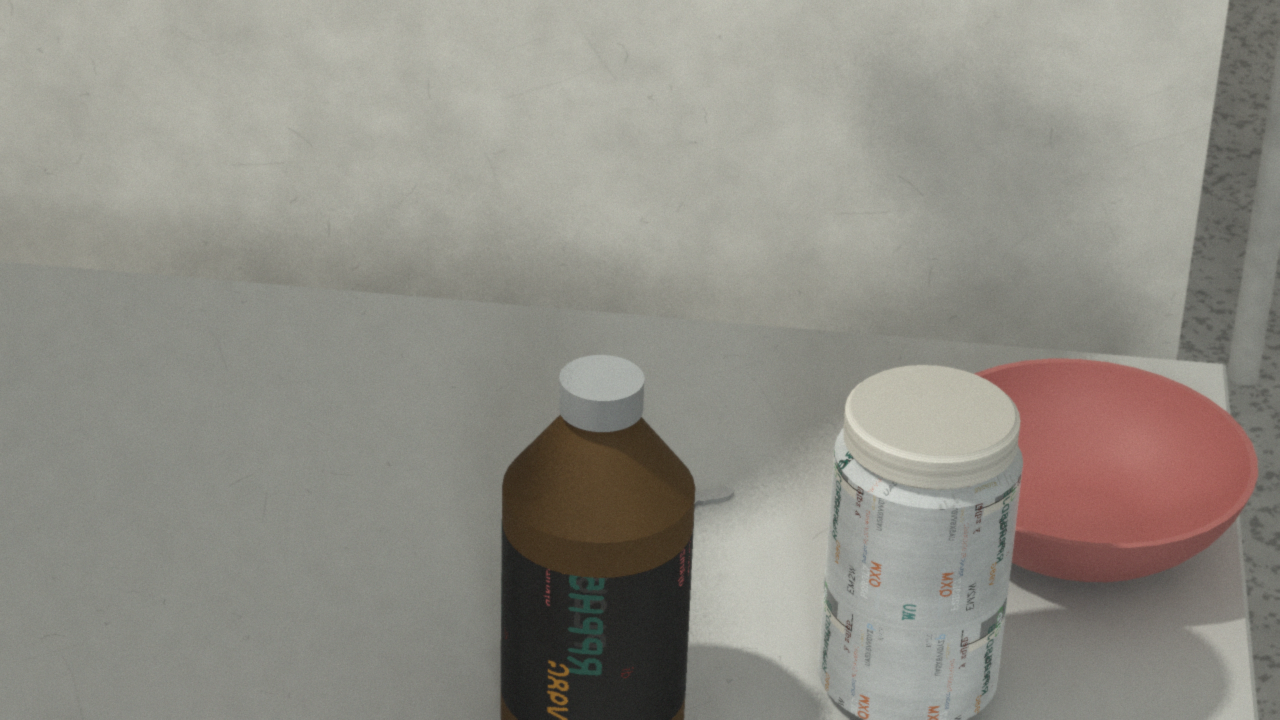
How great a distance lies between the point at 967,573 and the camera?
112.5 cm

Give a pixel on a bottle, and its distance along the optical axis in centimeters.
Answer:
[596,559], 108.8 centimeters

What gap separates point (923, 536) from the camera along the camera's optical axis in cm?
111.3

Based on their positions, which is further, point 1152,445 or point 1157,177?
point 1157,177

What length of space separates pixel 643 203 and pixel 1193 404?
0.497 m

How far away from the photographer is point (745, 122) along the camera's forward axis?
5.543ft

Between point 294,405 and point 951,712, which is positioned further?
point 294,405

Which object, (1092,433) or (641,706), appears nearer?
(641,706)

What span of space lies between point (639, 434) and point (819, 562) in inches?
7.44

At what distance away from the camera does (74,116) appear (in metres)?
1.734

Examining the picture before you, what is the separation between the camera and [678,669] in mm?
1138

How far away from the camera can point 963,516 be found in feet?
3.641

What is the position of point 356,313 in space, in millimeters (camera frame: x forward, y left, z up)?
(1410, 129, 21)

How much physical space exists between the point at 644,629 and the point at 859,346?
12.67 inches

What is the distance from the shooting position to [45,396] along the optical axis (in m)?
1.344

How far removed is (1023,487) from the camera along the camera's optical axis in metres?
1.300

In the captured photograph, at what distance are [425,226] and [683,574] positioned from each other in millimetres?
664

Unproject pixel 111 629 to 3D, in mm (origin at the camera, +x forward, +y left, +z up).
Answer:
(1207, 206, -105)
